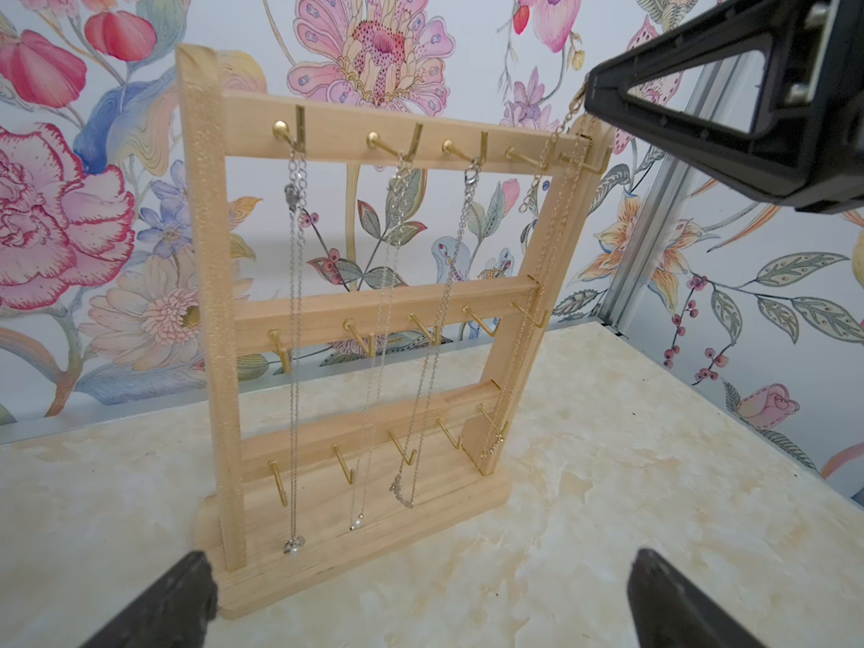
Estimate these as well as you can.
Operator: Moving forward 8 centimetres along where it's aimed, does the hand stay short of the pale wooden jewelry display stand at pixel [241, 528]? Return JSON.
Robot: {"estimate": true}
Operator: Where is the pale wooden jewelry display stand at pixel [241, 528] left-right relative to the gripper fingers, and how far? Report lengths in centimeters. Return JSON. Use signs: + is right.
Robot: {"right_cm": -11.1}
